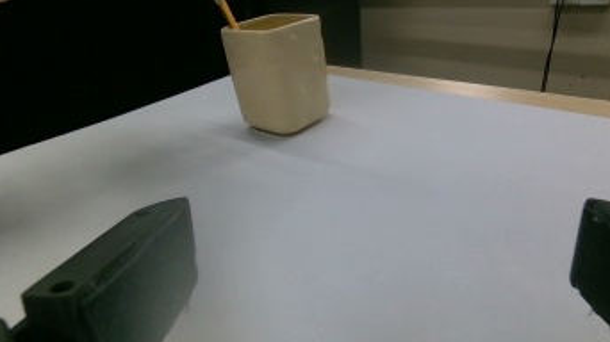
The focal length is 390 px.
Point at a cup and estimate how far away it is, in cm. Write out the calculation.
Pixel: (277, 72)
Endpoints: (234, 82), (326, 66)
Size in the image = √((326 − 234)² + (82 − 66)²) = 93 px
Real size ≈ 9.8 cm
Distance from the camera = focal length × real size / size in the image = 390 × 9.8 / 93 = 41.1 cm
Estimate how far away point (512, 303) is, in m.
0.204
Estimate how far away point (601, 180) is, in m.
0.287
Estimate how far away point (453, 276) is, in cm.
22.4
